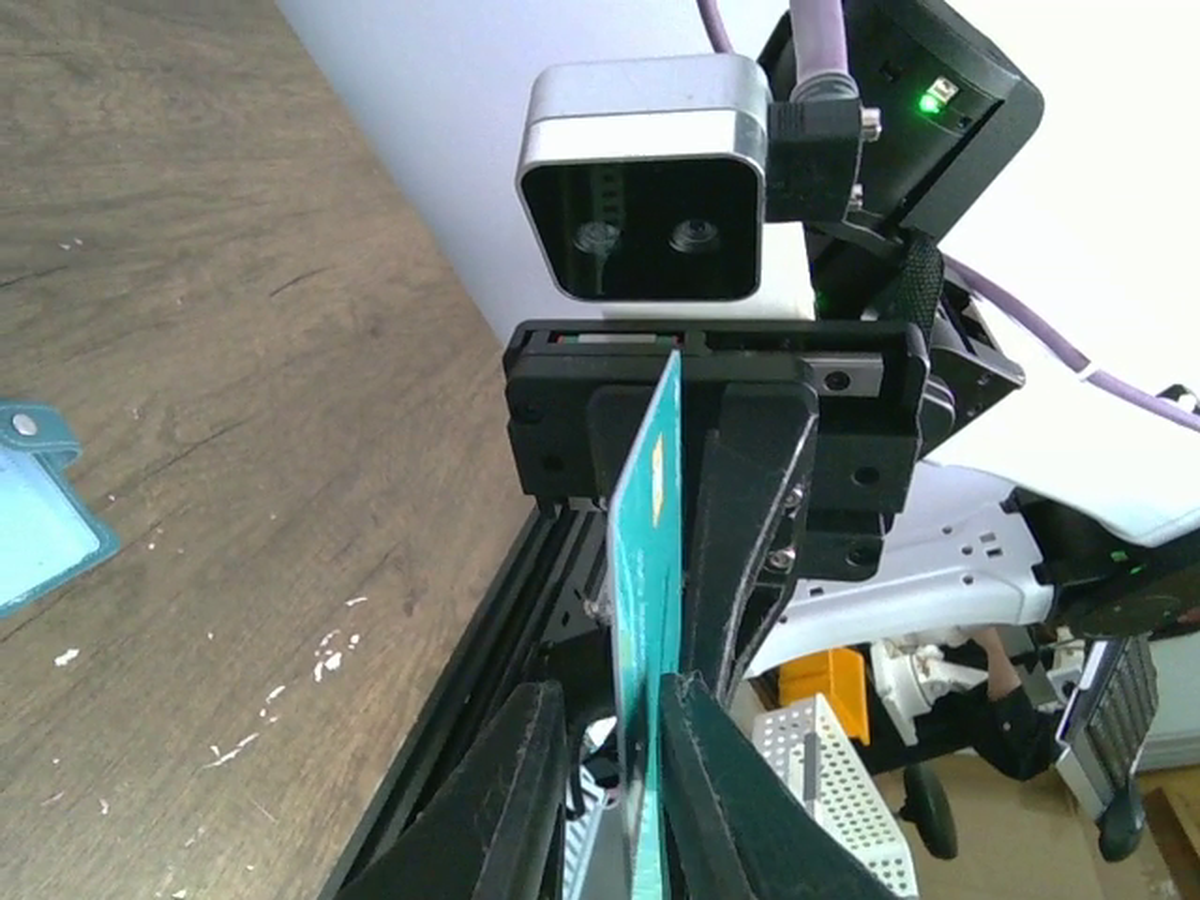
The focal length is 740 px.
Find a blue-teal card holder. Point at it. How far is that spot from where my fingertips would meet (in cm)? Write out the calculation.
Where the fingertips would meet: pixel (612, 724), depth: about 9.5 cm
Blue-teal card holder: pixel (51, 539), depth: about 28.9 cm
Forward = object depth - fingertip depth = 28.9 - 9.5 = 19.4 cm
Right of the fingertips: about -22.2 cm
Down from the fingertips: about -0.2 cm
Total distance = sqrt(forward^2 + right^2 + down^2) = sqrt(19.4^2 + (-22.2)^2 + (-0.2)^2) = 29.5 cm
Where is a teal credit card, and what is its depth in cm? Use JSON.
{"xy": [644, 507], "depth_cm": 8.8}
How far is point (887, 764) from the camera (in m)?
1.49
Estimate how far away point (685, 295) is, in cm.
15.4
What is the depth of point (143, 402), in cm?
36.3
